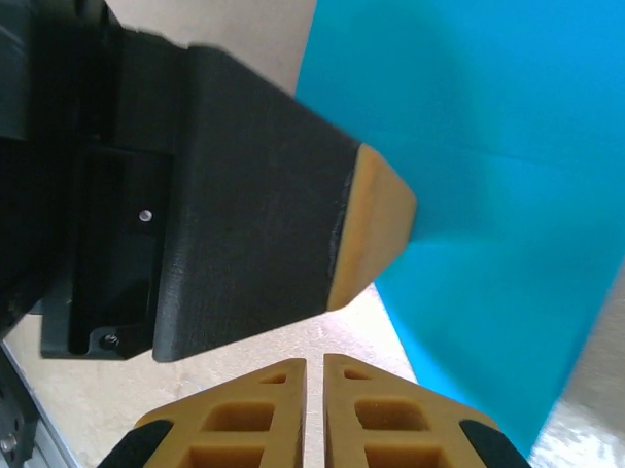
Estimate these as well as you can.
Camera distance of the spot at (581, 409)?
A: 10 cm B: 14 cm
Answer:
A: 10 cm
Which sits further from the lens, the spot at (509, 406) or the spot at (335, 328)?
A: the spot at (509, 406) B: the spot at (335, 328)
Answer:
B: the spot at (335, 328)
Which one is closer to the lens, the spot at (144, 422) or the spot at (393, 230), in this image?
A: the spot at (393, 230) B: the spot at (144, 422)
Answer:
B: the spot at (144, 422)
